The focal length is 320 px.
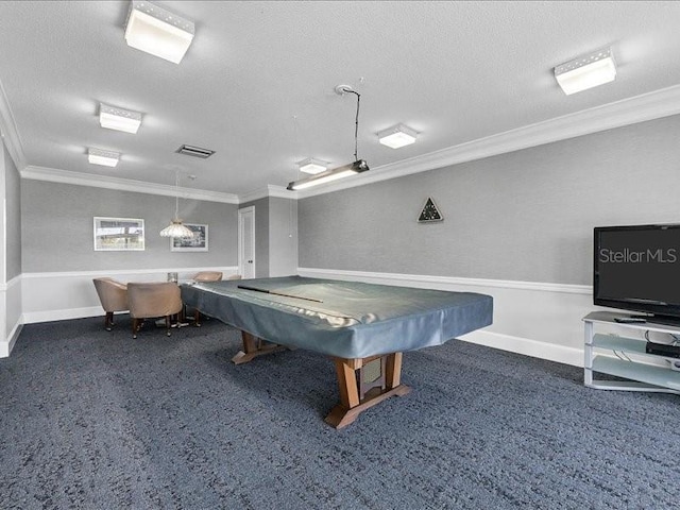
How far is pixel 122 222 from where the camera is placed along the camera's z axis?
6344mm

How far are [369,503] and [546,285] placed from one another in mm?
3143

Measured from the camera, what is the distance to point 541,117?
11.3 ft

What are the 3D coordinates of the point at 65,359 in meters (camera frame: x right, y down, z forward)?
(-3.09, 1.18, 3.64)

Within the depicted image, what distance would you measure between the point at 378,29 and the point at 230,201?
21.1ft

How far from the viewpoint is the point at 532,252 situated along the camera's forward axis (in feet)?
12.4

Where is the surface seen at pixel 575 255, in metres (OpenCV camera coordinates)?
(2.52, 0.01, 3.46)

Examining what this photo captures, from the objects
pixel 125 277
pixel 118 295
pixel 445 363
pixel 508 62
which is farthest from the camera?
pixel 125 277

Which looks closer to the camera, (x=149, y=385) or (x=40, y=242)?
(x=149, y=385)

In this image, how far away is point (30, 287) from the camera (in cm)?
547

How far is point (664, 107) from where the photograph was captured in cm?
295

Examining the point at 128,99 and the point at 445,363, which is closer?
the point at 128,99

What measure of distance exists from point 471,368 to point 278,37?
3.44 meters

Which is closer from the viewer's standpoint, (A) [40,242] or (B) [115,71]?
(B) [115,71]

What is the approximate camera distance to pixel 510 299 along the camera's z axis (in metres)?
3.98

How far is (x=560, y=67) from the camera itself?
8.11 ft

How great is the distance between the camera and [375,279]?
5.59 m

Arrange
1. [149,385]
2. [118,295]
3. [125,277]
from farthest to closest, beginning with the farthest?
[125,277]
[118,295]
[149,385]

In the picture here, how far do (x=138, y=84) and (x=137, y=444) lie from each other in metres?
2.76

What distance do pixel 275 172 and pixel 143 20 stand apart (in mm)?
3840

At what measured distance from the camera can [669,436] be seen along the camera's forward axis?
216 cm

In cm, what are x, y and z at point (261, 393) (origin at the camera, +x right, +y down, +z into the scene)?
(-67, 119, 278)

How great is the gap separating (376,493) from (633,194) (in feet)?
11.6
